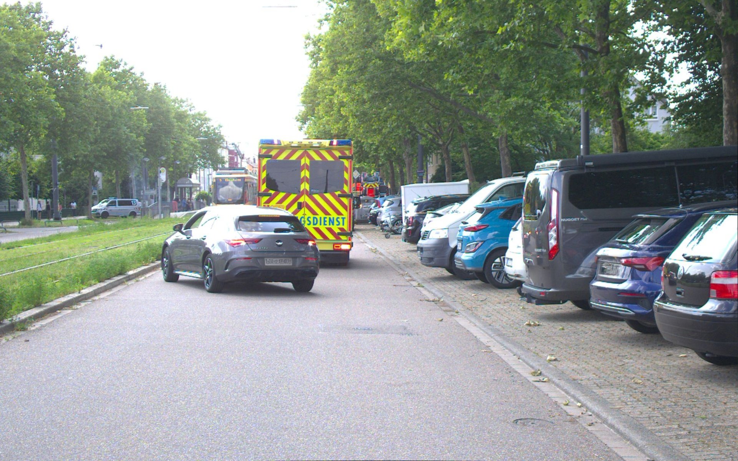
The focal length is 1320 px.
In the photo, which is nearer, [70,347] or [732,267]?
[732,267]

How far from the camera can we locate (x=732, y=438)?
27.7ft

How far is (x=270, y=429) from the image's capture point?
891 cm

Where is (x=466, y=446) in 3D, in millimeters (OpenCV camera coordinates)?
(639, 1406, 8440)

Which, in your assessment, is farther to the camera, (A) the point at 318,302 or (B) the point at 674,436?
(A) the point at 318,302

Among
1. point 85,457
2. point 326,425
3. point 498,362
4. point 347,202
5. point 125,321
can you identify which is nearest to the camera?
point 85,457

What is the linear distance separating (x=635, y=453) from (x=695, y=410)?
1.34 m

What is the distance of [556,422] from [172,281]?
15.4m

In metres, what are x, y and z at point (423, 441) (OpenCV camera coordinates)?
(0.37, 1.40, 8.61)

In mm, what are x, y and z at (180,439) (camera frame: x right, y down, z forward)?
(-1205, 1371, 8508)

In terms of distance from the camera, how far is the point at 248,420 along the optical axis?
934cm

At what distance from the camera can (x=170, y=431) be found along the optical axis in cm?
880

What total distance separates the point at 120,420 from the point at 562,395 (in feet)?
12.0

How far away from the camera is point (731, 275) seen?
402 inches

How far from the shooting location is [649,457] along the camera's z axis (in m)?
8.16

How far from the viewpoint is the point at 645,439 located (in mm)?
8545

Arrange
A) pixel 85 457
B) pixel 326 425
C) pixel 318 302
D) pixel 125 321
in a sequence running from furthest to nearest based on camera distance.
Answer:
pixel 318 302 → pixel 125 321 → pixel 326 425 → pixel 85 457

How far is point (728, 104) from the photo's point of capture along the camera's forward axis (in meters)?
35.9

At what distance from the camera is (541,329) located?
52.0 feet

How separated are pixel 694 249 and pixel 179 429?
193 inches

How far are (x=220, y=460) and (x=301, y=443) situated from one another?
83cm

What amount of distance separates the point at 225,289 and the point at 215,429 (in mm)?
12706

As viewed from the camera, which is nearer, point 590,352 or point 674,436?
point 674,436
